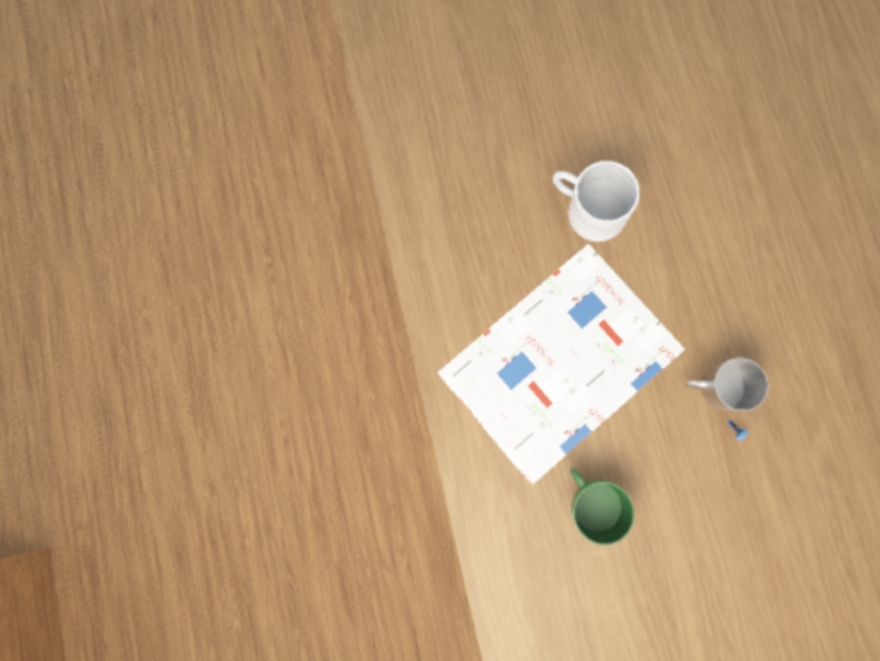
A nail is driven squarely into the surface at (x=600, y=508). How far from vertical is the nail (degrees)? 0
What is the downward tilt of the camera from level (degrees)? 81
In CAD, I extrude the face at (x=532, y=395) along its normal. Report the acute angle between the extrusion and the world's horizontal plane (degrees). 90
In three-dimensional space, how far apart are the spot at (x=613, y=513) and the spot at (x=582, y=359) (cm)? 22.1
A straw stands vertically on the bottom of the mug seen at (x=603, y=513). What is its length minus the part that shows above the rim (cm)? 7.0
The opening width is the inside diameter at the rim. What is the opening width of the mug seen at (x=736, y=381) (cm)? 6.8
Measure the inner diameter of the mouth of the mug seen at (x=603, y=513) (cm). 7.7
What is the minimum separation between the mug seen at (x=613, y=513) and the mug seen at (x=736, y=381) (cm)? 16.8
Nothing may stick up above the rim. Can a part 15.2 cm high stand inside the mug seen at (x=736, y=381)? Nope
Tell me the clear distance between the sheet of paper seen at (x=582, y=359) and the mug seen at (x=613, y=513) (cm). 2.9
